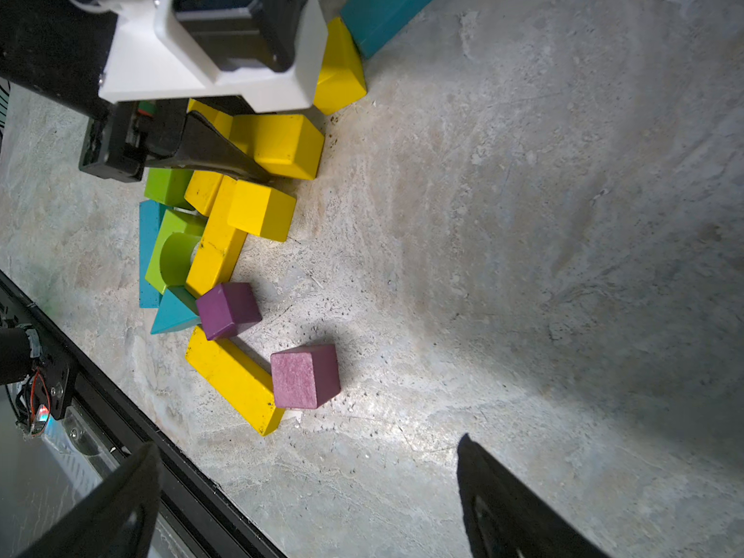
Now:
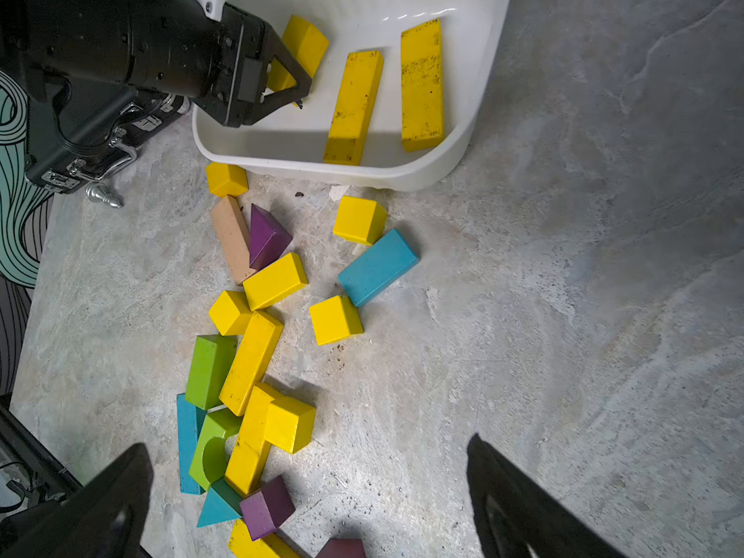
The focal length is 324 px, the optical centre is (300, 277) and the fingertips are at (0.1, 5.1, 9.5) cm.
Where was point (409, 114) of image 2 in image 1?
out of view
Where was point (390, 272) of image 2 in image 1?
[411, 1]
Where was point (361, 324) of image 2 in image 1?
[364, 85]
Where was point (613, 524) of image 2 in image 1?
[687, 292]
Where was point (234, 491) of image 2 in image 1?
[193, 295]
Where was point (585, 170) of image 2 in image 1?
out of view
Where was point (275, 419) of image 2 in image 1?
[243, 197]
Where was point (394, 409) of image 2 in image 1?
[395, 185]
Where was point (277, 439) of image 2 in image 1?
[244, 221]
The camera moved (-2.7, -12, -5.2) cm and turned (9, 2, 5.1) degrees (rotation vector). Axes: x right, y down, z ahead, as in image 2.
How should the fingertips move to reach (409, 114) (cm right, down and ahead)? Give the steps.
In image 1: out of view, so can't triangulate
Depth by eye ≈ 25.7 cm
Right of the camera ≈ 8.6 cm
Down from the camera ≈ -12.0 cm
From the fingertips = (right, down, depth) − fingertips = (8.6, -12.0, 25.7) − (0.1, 5.1, 9.5) = (8.5, -17.1, 16.2) cm
Between the fingers? no
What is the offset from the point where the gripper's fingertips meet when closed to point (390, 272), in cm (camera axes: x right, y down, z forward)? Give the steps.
In image 1: (411, 1)
Lens distortion: small
Without the rotation = (411, 1) rotated by (-9, -2, -5.1) degrees = (367, 74)
Shift in y = 74 − 272 = -198 px
Pixels from centre = 74 − 277 = -203 px
Depth = (focal length × move down − pixels from centre × move ahead) / shift = (324 × (-12) − (-203) × (-5.2)) / (-198) = (-3888 − 1055.6) / (-198) = -4943.6 / (-198) = 25.0 cm
Right of the camera = (x − centre x) × depth / focal length = (390 − 300) × 25.0 / 324 = 6.9 cm
Down from the camera = (y − centre y) × depth / focal length = (272 − 277) × 25.0 / 324 = -0.4 cm
From the fingertips = (right, down, depth) − fingertips = (6.9, -0.4, 25.0) − (0.1, 5.1, 9.5) = (6.8, -5.5, 15.5) cm
Between the fingers? no
